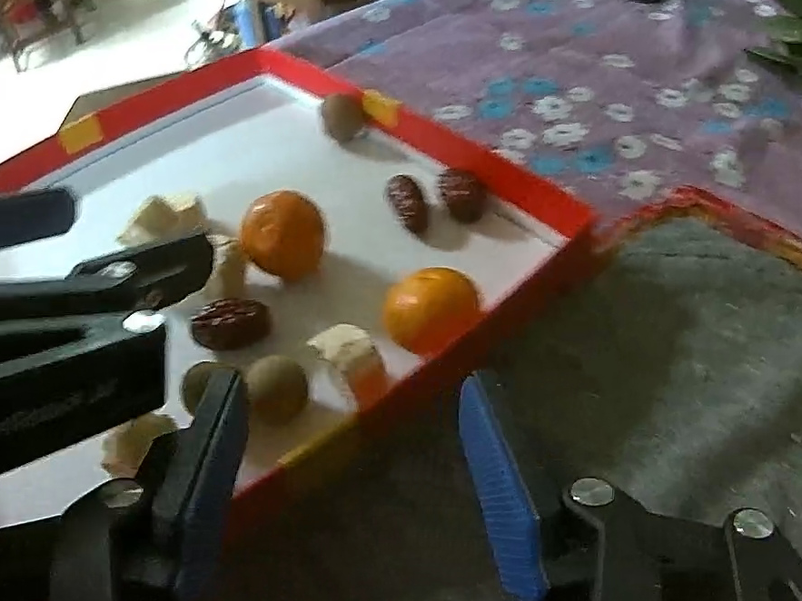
Operator: If the brown round fruit at (277,387) swapped spots with whatever lies at the centre of the frame, would the centre item head right or left? Format: JSON
Robot: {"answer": "left"}
Operator: Suppose the brown round fruit at (277,387) moved straight down the image without any sideways drift. Would it end up in the right half of the frame? Format: JSON
Robot: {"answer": "no"}
